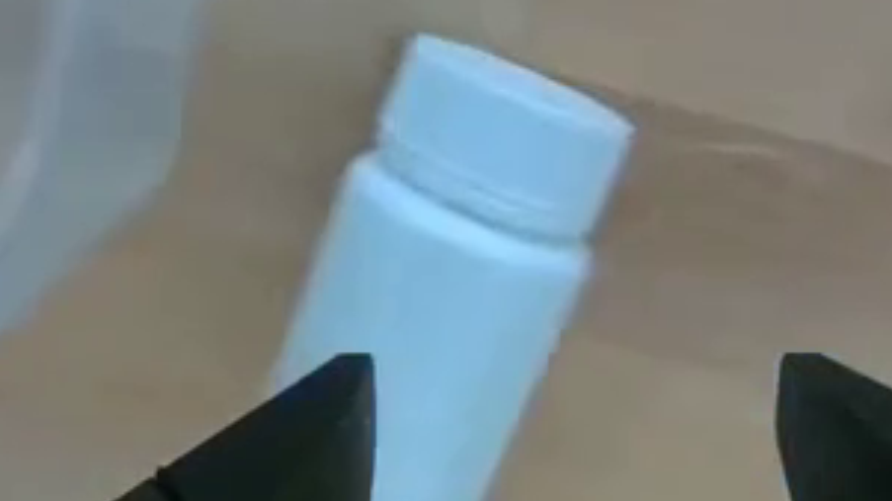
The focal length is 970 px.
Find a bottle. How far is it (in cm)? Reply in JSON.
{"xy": [448, 271], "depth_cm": 13.3}
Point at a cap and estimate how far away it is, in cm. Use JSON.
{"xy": [502, 140], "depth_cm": 13.0}
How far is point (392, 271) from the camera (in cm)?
13.4
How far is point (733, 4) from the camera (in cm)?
15.9
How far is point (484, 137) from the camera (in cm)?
13.0
